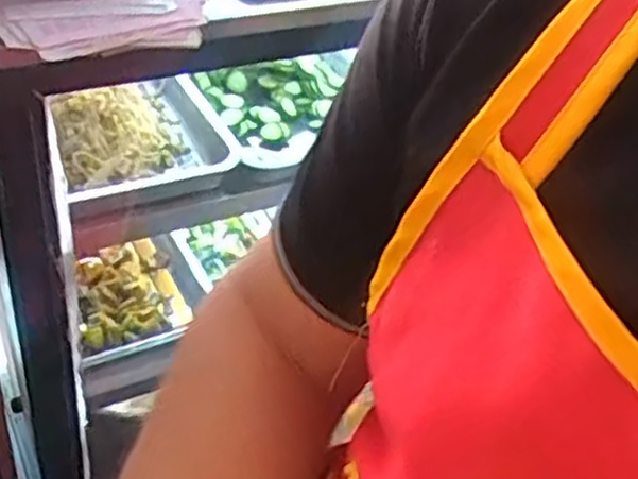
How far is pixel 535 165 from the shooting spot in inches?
9.42

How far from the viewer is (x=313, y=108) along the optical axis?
1.008 meters

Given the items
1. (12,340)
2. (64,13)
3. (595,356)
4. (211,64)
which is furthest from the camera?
(12,340)

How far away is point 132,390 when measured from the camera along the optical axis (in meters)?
1.024

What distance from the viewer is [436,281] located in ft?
0.899

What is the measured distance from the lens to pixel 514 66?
0.242 meters

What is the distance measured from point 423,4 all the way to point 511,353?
0.131m

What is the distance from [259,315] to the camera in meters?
0.413

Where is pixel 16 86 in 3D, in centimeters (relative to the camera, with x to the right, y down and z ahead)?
(-22.9, -11.6, 59.3)

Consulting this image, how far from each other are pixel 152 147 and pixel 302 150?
0.199 meters

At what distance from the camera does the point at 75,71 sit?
23.14 inches

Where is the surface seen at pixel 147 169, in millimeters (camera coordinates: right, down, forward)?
(-193, -79, 887)

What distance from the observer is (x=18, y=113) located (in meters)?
0.631

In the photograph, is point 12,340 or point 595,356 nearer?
point 595,356

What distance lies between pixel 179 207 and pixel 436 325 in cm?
63.1

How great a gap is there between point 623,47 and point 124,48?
17.09 inches

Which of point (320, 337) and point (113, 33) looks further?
point (113, 33)

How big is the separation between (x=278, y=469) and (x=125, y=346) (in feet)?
2.119

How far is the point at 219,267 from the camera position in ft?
3.824

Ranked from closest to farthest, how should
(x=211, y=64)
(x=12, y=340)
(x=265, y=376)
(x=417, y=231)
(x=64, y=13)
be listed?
1. (x=417, y=231)
2. (x=265, y=376)
3. (x=64, y=13)
4. (x=211, y=64)
5. (x=12, y=340)

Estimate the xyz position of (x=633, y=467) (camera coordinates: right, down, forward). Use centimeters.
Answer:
(8.0, 5.8, 20.8)

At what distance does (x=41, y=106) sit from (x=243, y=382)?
0.341m
